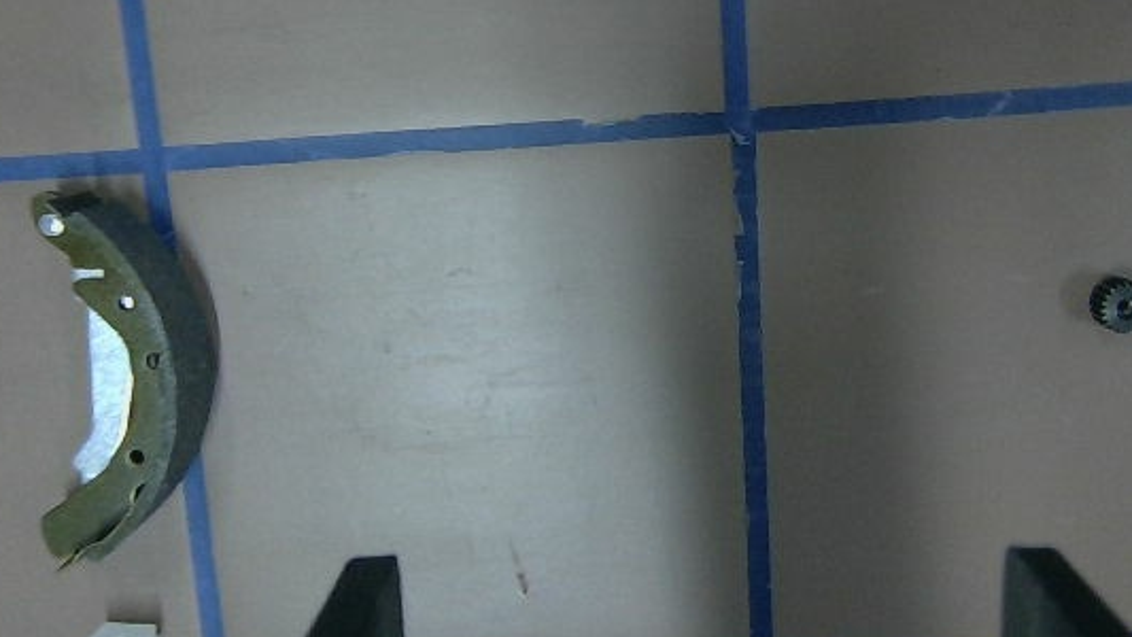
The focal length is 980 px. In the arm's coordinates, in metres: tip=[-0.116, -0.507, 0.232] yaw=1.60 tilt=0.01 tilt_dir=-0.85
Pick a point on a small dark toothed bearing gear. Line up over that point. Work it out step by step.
Small dark toothed bearing gear: pixel (1120, 300)
Where the gripper would land: (658, 285)
Offset right in the picture: about 0.188 m
Offset up in the picture: about -0.010 m
Picture right, in the arm's axes = (cos(yaw), sin(yaw)) = (cos(1.60), sin(1.60)) = (-0.029, 1.000)
Picture up, in the arm's axes = (-sin(yaw), cos(yaw)) = (-1.000, -0.029)
Move = offset right * picture right + offset up * picture up = 0.188 * (-0.029, 1.000) + (-0.010) * (-1.000, -0.029) = (0.005, 0.188) m
Target = tip + move = (-0.116, -0.507) + (0.005, 0.188) = (-0.111, -0.319) m
Length of the move = sqrt(0.005^2 + 0.188^2) = 0.188 m
Lined up to begin with (within 0.02 m)? 0.188 >= 0.02, so no
